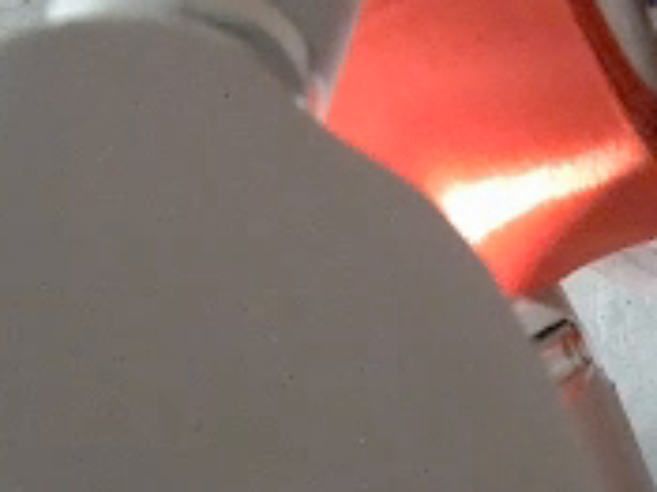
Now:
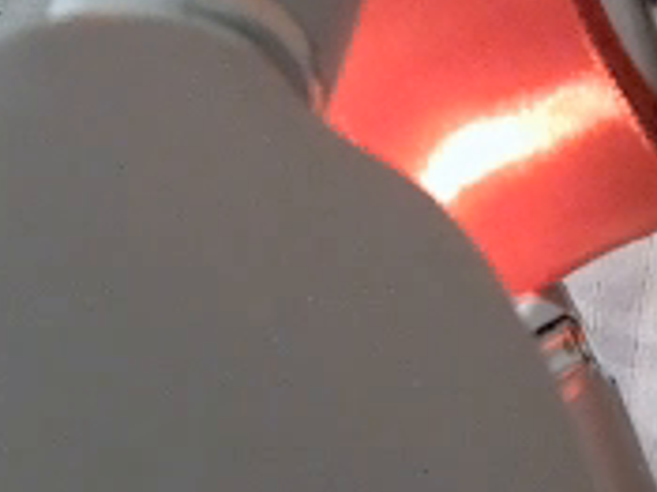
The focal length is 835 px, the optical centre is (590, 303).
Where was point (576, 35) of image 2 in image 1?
moved
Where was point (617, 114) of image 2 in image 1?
moved
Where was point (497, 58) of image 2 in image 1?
moved
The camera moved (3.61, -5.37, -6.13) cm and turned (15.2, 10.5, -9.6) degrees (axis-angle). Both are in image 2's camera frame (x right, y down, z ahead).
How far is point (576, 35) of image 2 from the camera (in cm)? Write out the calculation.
Match in image 1: it moved, so can't triangulate
Estimated depth ≈ 10.8 cm
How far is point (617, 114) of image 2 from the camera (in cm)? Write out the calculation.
Match in image 1: it moved, so can't triangulate
Estimated depth ≈ 11.1 cm
